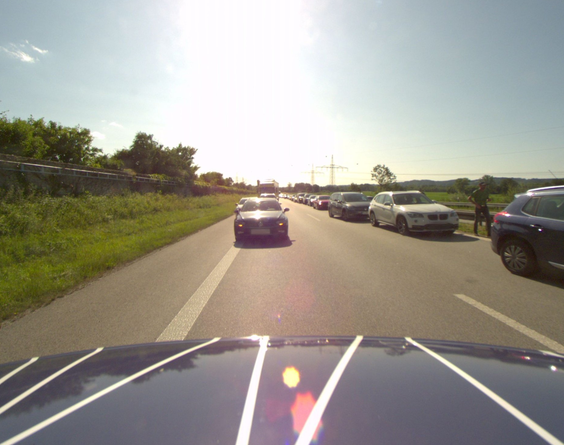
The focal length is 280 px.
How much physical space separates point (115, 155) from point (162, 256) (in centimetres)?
1862

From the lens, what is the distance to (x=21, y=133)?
9.69 metres

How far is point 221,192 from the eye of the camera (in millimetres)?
48170

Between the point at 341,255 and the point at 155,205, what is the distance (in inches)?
522

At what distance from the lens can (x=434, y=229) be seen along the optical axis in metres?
9.24

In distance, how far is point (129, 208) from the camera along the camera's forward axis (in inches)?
550

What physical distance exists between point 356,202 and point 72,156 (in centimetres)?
1586

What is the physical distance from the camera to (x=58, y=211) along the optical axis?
378 inches

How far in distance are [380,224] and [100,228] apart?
11.4 m

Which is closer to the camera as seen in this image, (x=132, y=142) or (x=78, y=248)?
(x=78, y=248)

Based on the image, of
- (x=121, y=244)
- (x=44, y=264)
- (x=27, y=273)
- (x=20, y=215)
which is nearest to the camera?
(x=27, y=273)

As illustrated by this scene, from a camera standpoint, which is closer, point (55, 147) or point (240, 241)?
point (240, 241)

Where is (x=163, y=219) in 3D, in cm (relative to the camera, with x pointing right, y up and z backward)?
(-702, 19, -1587)

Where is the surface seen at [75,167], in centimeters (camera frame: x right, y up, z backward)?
(-1054, 280, -1330)

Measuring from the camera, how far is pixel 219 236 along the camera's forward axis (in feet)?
37.6

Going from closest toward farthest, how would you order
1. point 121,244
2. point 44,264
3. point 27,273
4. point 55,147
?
1. point 27,273
2. point 44,264
3. point 121,244
4. point 55,147

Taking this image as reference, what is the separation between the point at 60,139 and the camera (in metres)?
12.6

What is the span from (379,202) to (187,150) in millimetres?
23673

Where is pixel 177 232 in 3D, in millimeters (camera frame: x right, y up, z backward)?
(-4654, -400, -12088)

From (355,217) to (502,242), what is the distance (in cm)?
958

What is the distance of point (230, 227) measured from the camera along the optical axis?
48.4 ft

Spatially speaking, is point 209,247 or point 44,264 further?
point 209,247

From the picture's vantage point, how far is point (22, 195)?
8.92 meters
